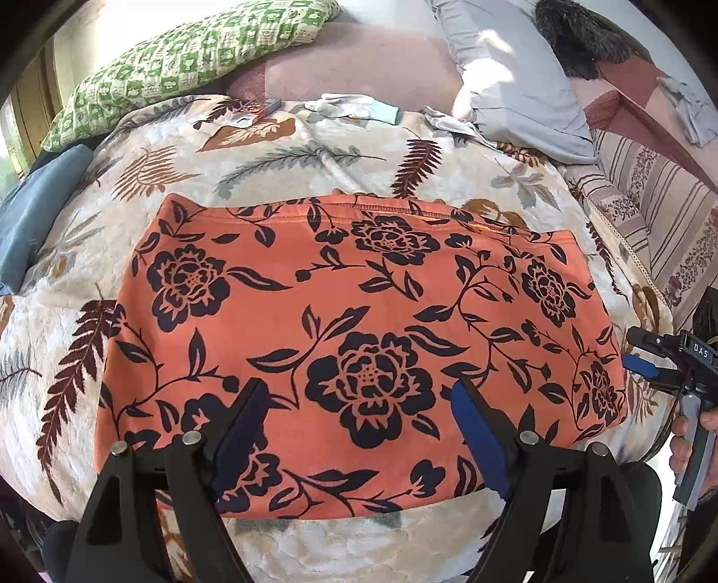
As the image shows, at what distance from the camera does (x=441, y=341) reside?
7.21 inches

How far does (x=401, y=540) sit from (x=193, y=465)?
159 millimetres

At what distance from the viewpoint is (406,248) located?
0.771 ft

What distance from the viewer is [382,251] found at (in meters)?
0.222

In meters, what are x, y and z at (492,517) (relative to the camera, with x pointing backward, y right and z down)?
(-0.148, 0.104, 0.162)

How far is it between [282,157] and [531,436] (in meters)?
0.388

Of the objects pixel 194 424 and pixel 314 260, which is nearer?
pixel 194 424

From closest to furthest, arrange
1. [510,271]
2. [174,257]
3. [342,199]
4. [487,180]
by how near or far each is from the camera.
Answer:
[174,257], [510,271], [342,199], [487,180]

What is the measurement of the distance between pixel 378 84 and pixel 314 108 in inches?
6.19

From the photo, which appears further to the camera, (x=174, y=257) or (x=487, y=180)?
(x=487, y=180)

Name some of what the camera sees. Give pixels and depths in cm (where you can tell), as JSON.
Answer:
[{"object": "striped cushion", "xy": [651, 211]}, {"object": "blue cloth", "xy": [36, 215]}, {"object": "pale small garment", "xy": [355, 108], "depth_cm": 41.7}, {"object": "grey pillow", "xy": [516, 81]}, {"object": "green checked pillow", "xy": [189, 58]}]

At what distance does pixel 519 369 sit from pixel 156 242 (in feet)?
1.001

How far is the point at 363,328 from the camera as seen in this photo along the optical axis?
179 millimetres

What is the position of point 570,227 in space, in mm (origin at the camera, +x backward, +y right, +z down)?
(-365, 375, -144)

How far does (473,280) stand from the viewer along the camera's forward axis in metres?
0.217

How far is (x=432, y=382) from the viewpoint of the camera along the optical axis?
0.165 meters

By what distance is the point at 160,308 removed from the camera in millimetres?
165

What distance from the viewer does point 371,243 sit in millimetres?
235
